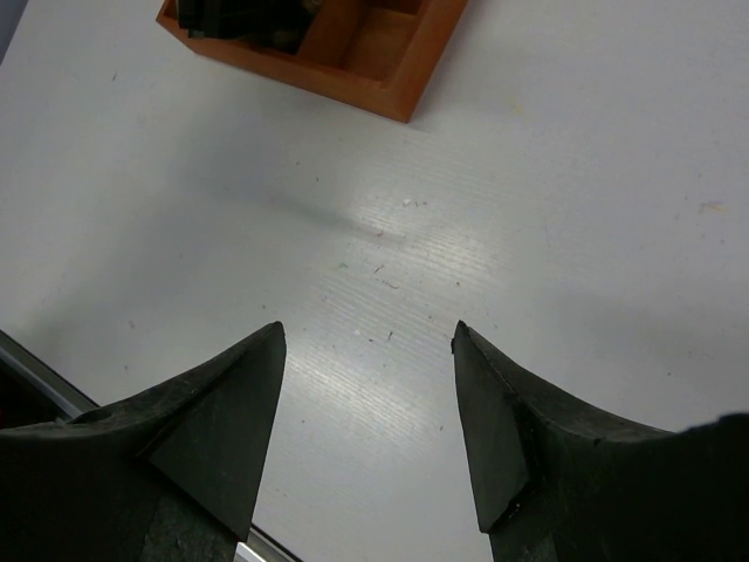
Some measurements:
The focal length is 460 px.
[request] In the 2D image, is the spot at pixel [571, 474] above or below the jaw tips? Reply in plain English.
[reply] The spot at pixel [571, 474] appears below the jaw tips in the 2D image.
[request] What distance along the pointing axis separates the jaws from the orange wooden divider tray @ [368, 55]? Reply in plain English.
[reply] 12.3 in.
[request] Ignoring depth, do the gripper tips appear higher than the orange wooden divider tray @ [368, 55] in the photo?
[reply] No.
